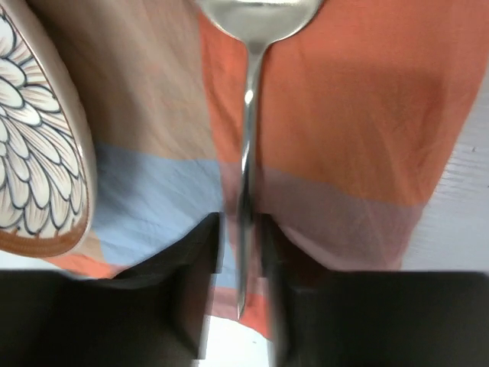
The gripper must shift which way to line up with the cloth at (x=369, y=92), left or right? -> It's right for the cloth at (x=369, y=92).
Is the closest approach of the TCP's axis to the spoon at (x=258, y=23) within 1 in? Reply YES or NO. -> NO
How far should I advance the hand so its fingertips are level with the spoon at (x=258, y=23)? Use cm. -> 2.3 cm in the pointing direction.
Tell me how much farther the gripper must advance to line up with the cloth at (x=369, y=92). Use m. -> It's 0.009 m.
